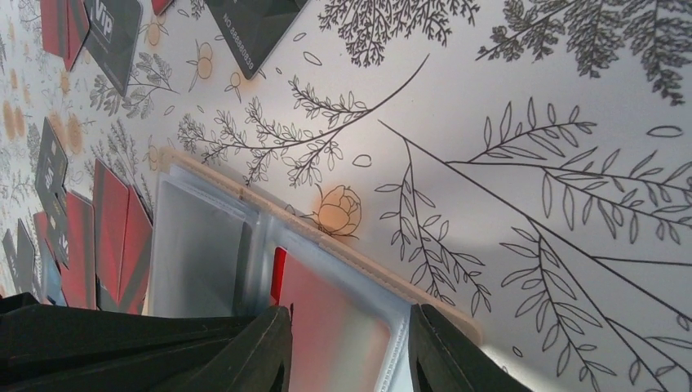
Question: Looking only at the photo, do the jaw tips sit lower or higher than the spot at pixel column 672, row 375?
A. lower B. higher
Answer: B. higher

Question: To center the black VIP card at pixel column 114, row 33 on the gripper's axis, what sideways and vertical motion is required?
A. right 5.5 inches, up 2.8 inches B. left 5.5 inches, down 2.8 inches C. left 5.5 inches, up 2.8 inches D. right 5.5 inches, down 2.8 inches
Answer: C. left 5.5 inches, up 2.8 inches

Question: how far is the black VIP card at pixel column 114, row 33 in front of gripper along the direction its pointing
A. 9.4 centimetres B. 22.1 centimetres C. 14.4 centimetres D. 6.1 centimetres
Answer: C. 14.4 centimetres

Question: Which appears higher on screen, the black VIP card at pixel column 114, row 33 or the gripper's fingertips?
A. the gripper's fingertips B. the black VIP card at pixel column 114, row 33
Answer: B. the black VIP card at pixel column 114, row 33

